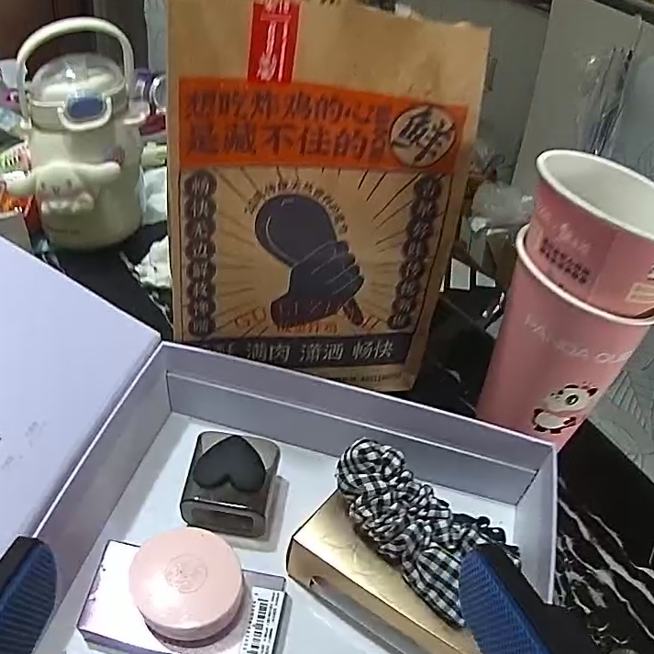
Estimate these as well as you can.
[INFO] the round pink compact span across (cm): 5
